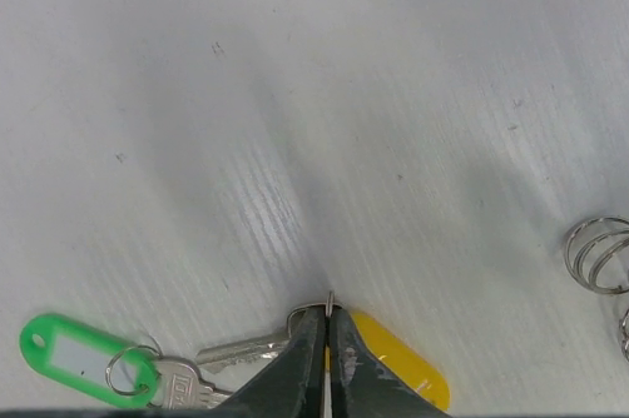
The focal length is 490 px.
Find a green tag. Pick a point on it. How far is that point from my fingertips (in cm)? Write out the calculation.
Where the fingertips would meet: pixel (326, 320), depth ≈ 14.9 cm
Green tag: pixel (69, 352), depth ≈ 16.0 cm
Ahead = object depth − fingertip depth = 16.0 − 14.9 = 1.1 cm
Right of the fingertips ≈ -8.5 cm
Down from the fingertips ≈ 1.2 cm
Distance = √(ahead² + right² + down²) = √(1.1² + (-8.5)² + 1.2²) = 8.7 cm
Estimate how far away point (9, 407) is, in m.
0.168
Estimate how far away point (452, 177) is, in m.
0.139
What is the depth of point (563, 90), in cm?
13.2
